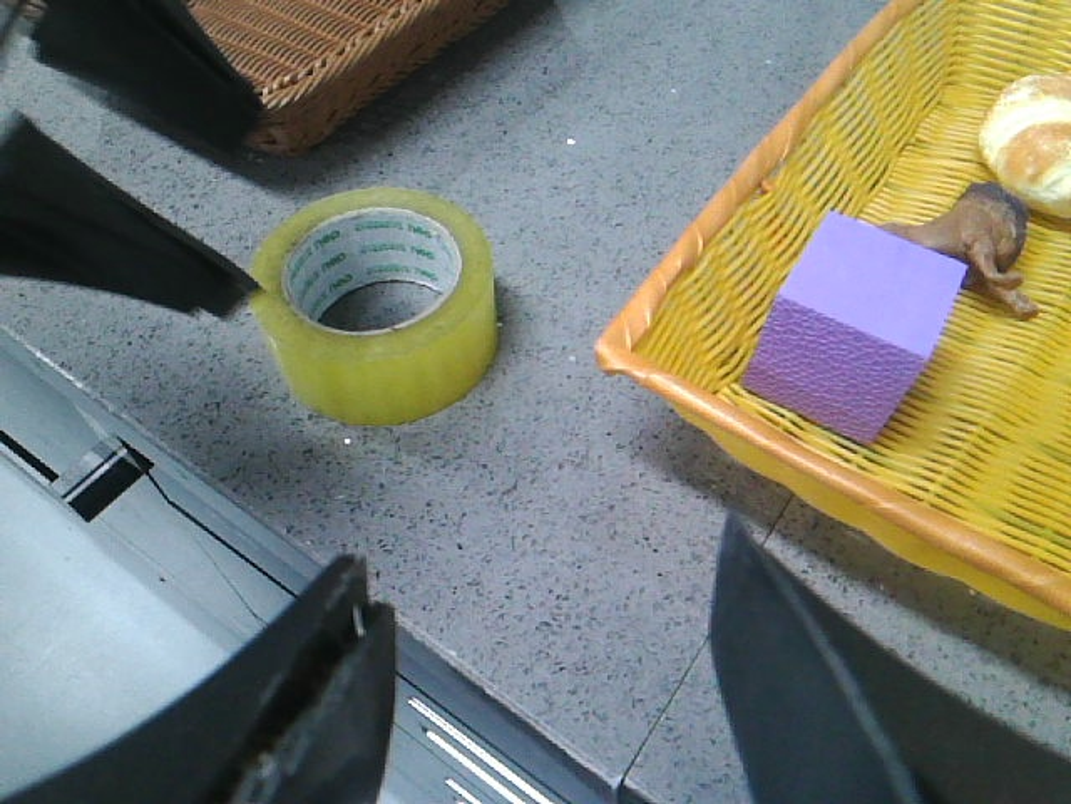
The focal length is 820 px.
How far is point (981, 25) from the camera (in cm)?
48.9
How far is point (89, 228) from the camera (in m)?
0.230
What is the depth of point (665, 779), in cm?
28.8
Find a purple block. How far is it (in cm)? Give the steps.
Location: (864, 302)
Edge pixels: (813, 417), (893, 235)
Apparent size = sqrt((893 - 813)^2 + (417 - 235)^2) = 199 px
True size: about 8.1 cm
Depth = focal length * true size / apparent size = 820 * 8.1 / 199 = 33.4 cm
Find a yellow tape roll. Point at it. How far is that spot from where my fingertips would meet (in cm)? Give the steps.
Where the fingertips would meet: at (551, 608), depth: about 11.7 cm
Yellow tape roll: at (358, 238), depth: about 40.9 cm
Ahead = object depth - fingertip depth = 40.9 - 11.7 = 29.2 cm
Right of the fingertips: about -8.8 cm
Down from the fingertips: about -10.3 cm
Straight-line distance = sqrt(ahead^2 + right^2 + down^2) = sqrt(29.2^2 + (-8.8)^2 + (-10.3)^2) = 32.2 cm
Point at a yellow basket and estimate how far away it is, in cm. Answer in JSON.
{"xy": [961, 486], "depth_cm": 34.0}
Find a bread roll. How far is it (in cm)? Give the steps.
Location: (1024, 138)
Edge pixels: (1024, 77), (1024, 200)
Apparent size = 200 - 77 = 123 px
True size: about 6.7 cm
Depth = focal length * true size / apparent size = 820 * 6.7 / 123 = 44.7 cm
